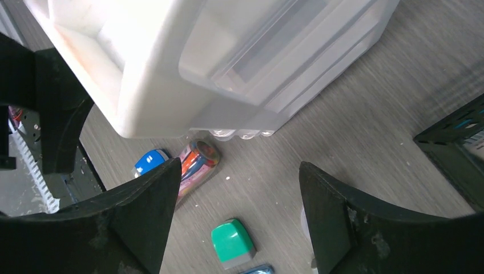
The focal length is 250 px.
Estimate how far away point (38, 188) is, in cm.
44.5
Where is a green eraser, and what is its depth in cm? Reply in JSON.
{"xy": [232, 242], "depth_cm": 30.2}
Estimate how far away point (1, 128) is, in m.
0.170
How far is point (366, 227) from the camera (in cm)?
6.9
